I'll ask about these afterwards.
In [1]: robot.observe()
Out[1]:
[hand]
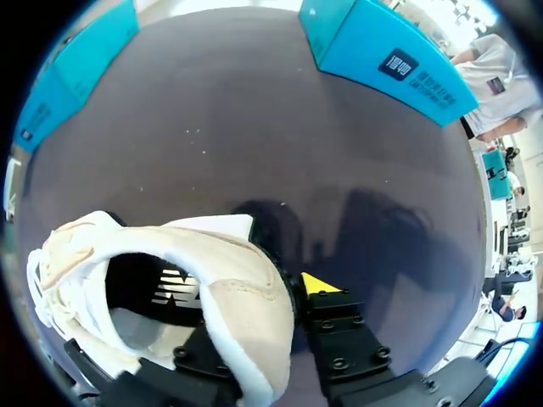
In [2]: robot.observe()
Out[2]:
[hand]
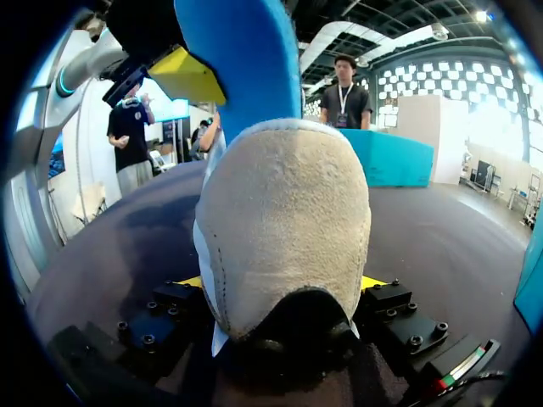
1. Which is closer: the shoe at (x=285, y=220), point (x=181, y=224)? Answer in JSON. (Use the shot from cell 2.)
{"value": "shoe at (x=285, y=220)"}
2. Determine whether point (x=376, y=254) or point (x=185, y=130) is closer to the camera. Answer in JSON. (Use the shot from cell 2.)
{"value": "point (x=376, y=254)"}
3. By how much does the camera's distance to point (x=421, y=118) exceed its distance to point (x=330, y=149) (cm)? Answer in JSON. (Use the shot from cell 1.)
{"value_cm": 7}
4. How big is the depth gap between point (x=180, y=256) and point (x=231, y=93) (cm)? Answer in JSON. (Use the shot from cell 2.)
{"value_cm": 11}
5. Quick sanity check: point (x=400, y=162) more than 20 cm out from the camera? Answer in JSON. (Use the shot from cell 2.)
{"value": true}
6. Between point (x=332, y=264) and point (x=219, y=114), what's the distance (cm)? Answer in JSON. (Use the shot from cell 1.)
{"value_cm": 19}
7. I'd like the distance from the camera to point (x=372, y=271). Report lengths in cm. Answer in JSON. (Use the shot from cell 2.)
{"value_cm": 15}
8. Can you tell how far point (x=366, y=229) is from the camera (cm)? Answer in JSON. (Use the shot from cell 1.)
{"value_cm": 18}
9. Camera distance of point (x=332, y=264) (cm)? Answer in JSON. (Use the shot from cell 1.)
{"value_cm": 16}
